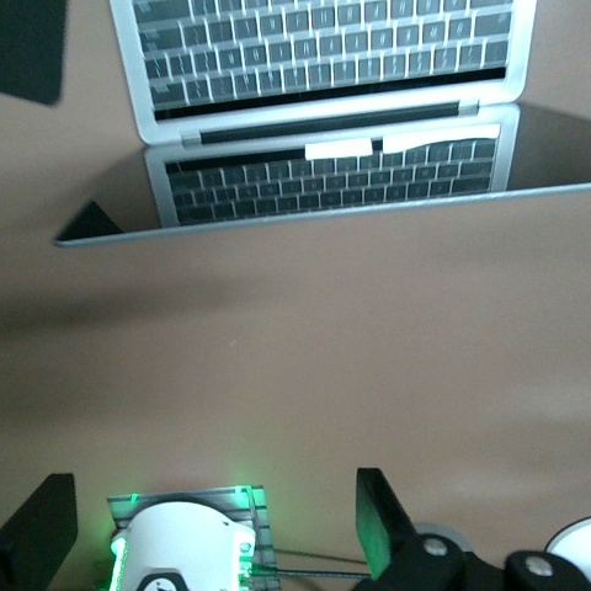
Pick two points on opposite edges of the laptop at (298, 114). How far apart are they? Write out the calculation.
Real size: about 30.5 cm
Edge pixels: (134, 114), (517, 114)
Size in pixels = 517 - 134 = 383 px
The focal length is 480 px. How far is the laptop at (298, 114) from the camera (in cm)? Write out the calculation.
Distance = focal length * real size / size in pixels = 480 * 30.5 / 383 = 38.2 cm
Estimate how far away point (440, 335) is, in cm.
47.5
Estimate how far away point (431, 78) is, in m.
0.363
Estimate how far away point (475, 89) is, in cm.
36.6
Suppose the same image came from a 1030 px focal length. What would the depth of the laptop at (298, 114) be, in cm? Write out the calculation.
Distance = focal length * real size / size in pixels = 1030 * 30.5 / 383 = 82.0 cm
